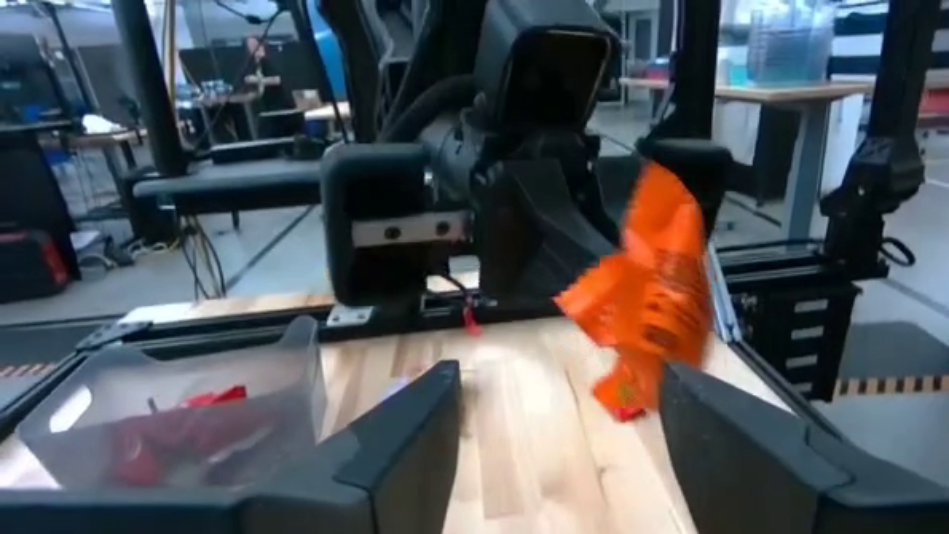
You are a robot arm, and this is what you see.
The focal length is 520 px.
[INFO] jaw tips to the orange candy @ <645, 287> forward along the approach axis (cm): 4
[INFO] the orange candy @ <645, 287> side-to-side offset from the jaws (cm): 3 right
